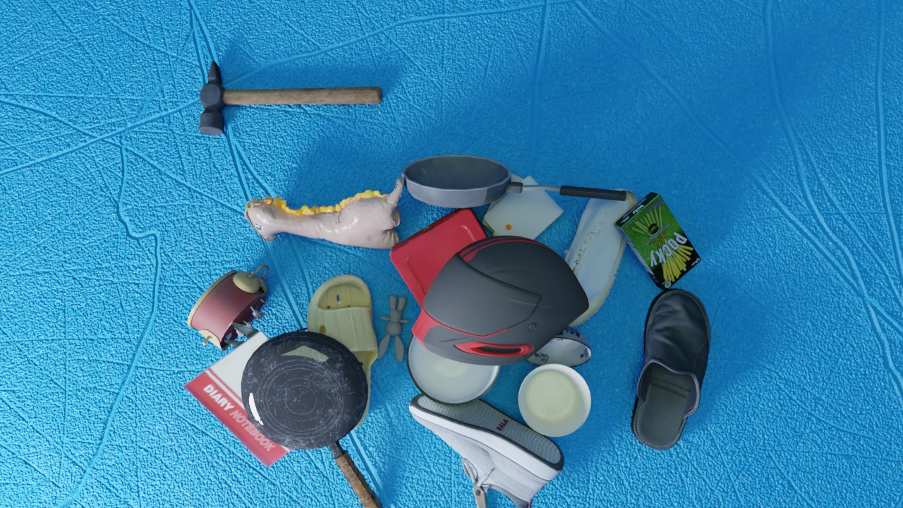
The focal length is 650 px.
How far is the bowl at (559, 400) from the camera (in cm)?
105.9
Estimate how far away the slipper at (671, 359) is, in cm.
104.3
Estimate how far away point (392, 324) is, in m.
1.08
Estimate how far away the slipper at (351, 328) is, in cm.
106.0
